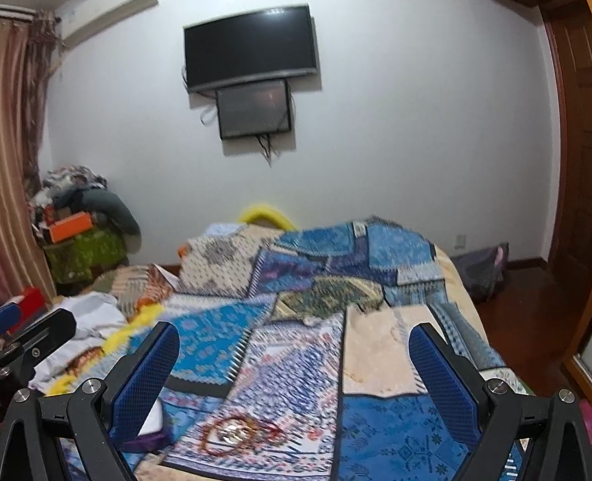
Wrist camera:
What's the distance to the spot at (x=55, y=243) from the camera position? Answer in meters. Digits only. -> 1.25
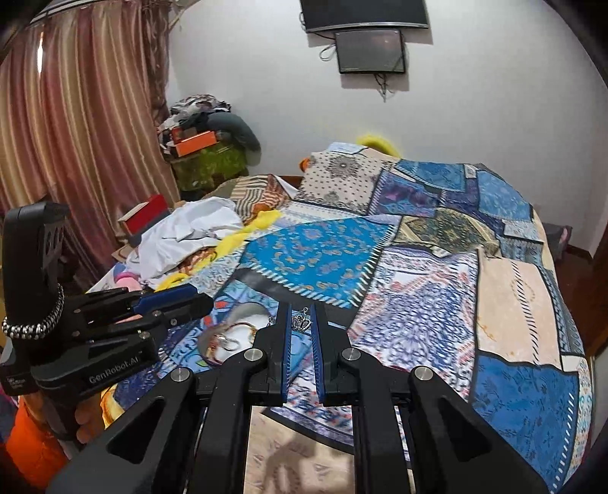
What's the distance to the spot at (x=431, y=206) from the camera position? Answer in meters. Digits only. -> 0.59
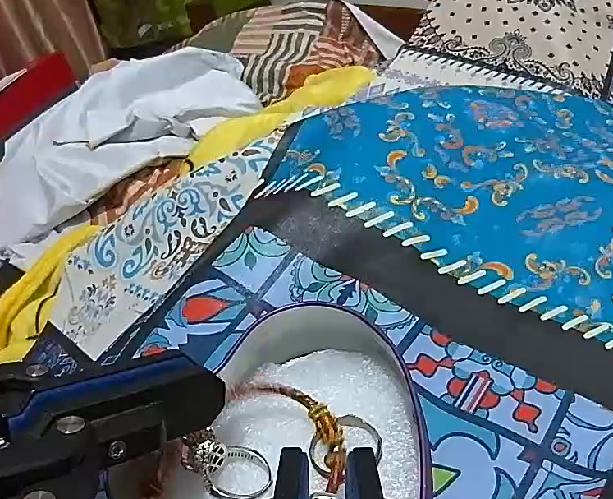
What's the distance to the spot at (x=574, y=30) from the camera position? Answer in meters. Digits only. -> 0.45
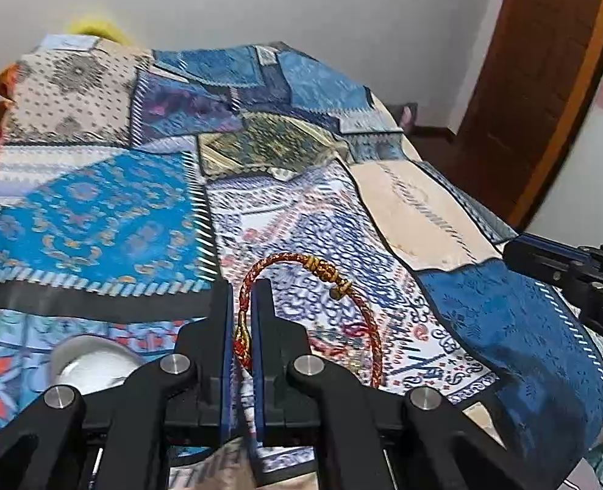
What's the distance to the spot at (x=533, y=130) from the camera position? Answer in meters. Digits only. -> 1.63
